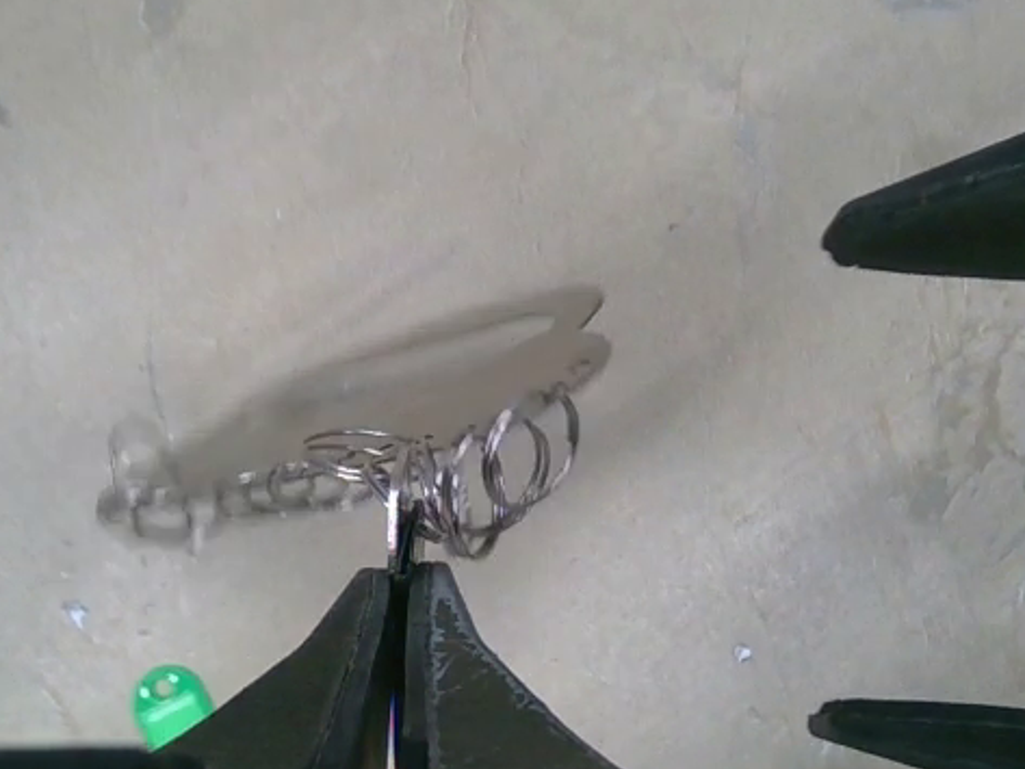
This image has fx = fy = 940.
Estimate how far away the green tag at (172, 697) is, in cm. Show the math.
Physical span: about 2.2 cm
Edges: (136, 722), (198, 681)
Span in the image = sqrt((198 - 136)^2 + (722 - 681)^2) = 74 px
Depth = focal length * physical span / span in the image = 940 * 2.2 / 74 = 27.9 cm
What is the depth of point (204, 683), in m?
0.290
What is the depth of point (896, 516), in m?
0.304
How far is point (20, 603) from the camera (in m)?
0.286
